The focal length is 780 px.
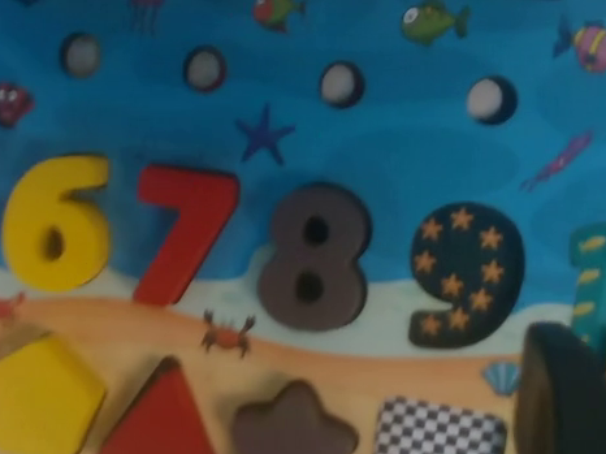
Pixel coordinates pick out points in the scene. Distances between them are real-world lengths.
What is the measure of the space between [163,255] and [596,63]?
0.126m

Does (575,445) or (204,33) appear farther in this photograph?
(204,33)

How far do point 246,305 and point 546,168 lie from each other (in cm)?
9.0

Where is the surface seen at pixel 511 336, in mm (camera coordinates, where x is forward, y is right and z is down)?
(210, 56, 29)

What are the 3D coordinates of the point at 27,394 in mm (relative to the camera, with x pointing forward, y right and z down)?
(234, -81, 50)

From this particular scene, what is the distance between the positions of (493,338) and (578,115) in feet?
0.205

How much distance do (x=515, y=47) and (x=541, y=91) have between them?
0.043 feet

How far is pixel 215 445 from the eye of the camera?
22.8 centimetres

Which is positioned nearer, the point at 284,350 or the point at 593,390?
the point at 593,390

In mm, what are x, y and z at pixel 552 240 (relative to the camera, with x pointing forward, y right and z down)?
(206, 65, 3)

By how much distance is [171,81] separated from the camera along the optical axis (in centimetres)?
22.2

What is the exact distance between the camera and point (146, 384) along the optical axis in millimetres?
230

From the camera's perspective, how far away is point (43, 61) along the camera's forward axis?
0.752 ft

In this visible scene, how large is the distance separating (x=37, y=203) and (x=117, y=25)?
0.182 ft

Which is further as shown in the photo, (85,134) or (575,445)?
(85,134)

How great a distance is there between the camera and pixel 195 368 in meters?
0.228

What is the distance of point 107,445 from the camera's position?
0.767 ft

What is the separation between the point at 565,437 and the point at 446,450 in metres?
0.140

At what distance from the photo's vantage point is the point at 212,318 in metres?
0.225

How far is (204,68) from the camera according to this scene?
220mm

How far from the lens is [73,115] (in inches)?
9.00
